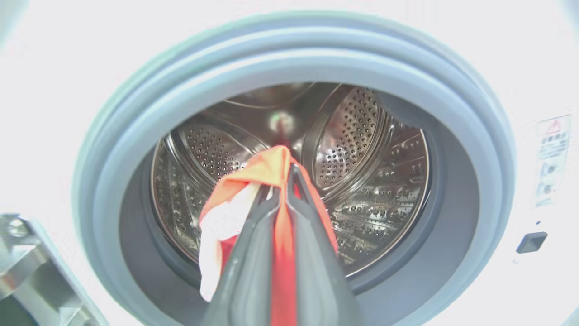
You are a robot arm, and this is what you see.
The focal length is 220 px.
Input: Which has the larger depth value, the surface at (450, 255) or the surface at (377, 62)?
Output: surface at (450, 255)
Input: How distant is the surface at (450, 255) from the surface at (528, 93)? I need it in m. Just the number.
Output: 0.166
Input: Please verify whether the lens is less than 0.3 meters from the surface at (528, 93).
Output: Yes
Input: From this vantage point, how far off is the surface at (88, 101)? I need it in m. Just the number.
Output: 0.127
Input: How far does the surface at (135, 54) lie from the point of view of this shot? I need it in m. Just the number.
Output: 0.117
